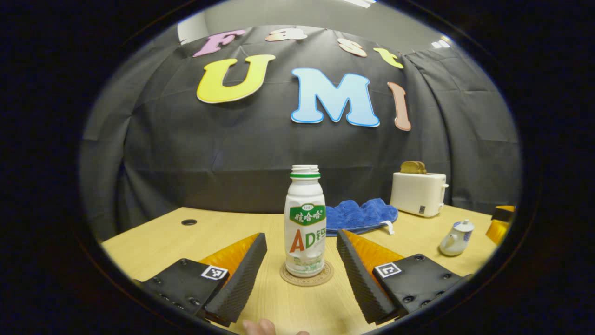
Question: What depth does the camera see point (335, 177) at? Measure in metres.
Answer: Around 0.563 metres

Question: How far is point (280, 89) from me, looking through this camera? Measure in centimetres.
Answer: Around 52.1 centimetres

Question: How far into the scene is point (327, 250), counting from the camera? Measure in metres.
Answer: Around 0.297 metres

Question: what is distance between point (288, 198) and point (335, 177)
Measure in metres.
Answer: Around 0.408 metres

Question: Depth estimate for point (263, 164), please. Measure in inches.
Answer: Around 20.7 inches

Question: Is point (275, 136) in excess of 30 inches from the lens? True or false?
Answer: False

